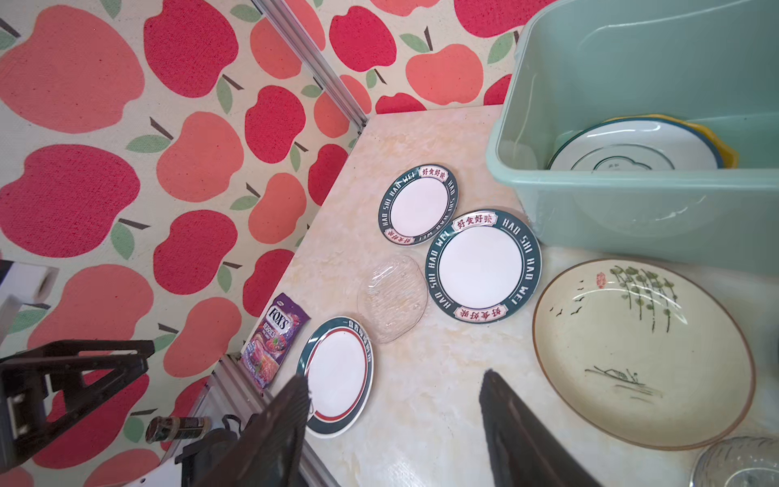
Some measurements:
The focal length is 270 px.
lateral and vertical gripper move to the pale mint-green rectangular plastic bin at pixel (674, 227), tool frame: Right 0.262 metres and down 0.021 metres.
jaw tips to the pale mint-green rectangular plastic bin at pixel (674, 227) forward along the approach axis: 0.161 metres.
